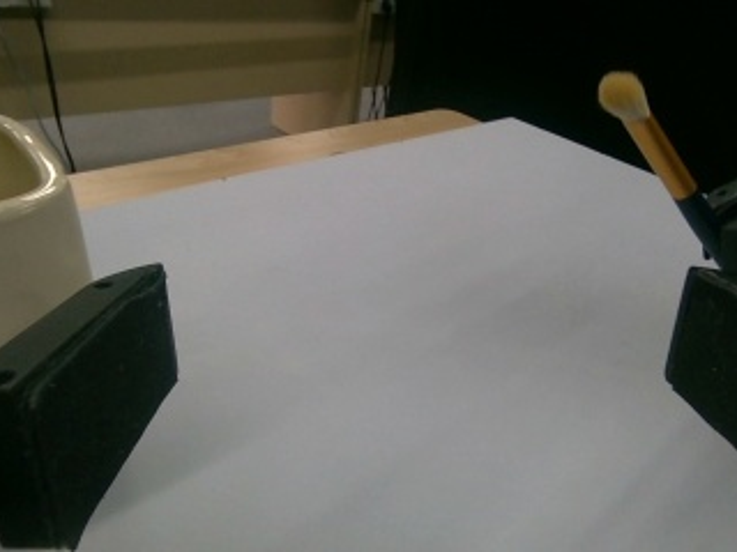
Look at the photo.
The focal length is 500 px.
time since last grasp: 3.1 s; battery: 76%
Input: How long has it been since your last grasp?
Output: It has been 3.1 seconds since my last grasp.
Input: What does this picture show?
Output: It shows a pale tabletop surface seen between two dark gripper jaws, with a cream container on the left and a small brush on the right.
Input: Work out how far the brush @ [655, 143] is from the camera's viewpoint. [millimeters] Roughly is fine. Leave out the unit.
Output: 142
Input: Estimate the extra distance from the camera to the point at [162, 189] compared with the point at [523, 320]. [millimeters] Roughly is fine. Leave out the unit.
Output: 113
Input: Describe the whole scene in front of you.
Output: A pale grey sheet or board covers most of a light wooden table, with my two dark gripper jaws at the left and right edges. A cream, glossy container is partly visible on the left, and a brush with pale bristles, a golden-brown ferrule and a dark blue handle leans on the right. Behind the table are a tan panel, some dark cables and a black area.
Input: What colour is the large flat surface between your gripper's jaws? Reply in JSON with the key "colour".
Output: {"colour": "light grey"}
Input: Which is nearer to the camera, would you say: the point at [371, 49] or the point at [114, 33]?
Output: point at [114, 33]
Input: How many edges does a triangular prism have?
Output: A triangular prism has nine edges.
